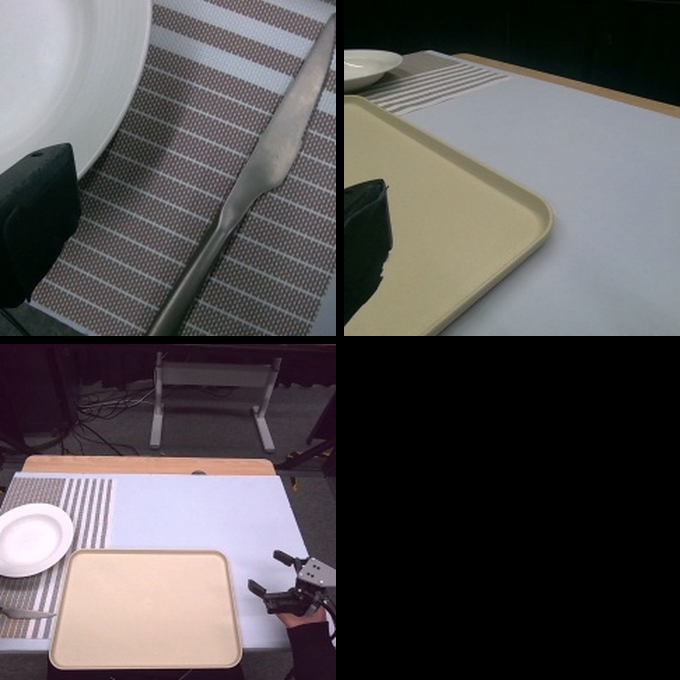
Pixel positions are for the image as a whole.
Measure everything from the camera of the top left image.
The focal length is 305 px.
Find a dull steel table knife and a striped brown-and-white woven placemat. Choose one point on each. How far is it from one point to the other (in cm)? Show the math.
Dull steel table knife: pixel (266, 161), depth ≈ 15.6 cm
Striped brown-and-white woven placemat: pixel (175, 210), depth ≈ 16.2 cm
Difference across the image ≈ 5.4 cm
Depth difference = 16.2 − 15.6 = 0.6 cm
Straight-line distance = √(difference across the image² + depth difference²) = √(5.4² + 0.6²) = 5.4 cm
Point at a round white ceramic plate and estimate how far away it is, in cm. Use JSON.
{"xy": [0, 77], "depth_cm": 17.2}
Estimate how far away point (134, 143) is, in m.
0.167
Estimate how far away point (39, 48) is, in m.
0.170
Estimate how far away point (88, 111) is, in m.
0.147
